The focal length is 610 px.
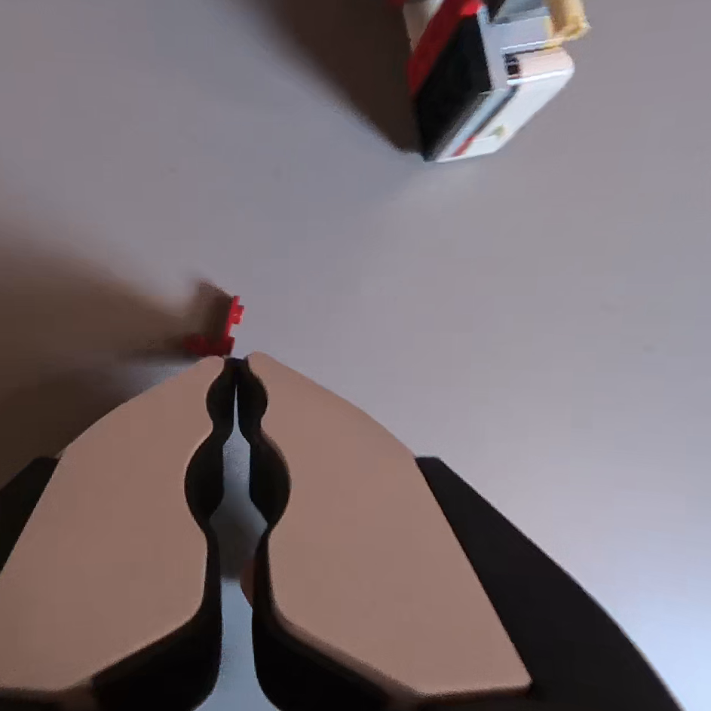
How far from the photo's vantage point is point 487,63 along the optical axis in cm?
13.5

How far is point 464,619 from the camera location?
0.072 metres

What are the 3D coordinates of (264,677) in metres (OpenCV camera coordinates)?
(-0.012, 0.041, 0.073)

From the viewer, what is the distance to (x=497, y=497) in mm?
162

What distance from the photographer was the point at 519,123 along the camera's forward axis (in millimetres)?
156

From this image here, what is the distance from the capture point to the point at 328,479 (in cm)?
9.1

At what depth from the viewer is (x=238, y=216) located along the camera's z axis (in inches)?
6.05

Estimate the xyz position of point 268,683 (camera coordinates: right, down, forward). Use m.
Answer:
(-0.011, 0.041, 0.072)

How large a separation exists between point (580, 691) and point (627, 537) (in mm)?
111

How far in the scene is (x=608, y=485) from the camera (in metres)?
0.169

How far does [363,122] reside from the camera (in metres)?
0.163

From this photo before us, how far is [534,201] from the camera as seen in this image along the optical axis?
17.2 centimetres

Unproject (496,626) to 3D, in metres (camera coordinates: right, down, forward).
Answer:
(0.015, 0.032, 0.072)
